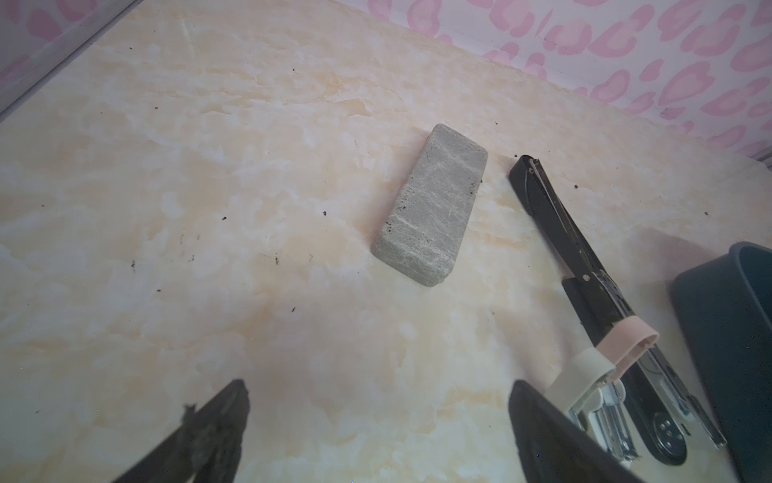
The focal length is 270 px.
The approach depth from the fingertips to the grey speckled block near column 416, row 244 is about 129 mm.
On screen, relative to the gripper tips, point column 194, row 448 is lower.
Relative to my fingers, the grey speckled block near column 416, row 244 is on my right.
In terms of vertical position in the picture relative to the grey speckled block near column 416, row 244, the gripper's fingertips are further down.
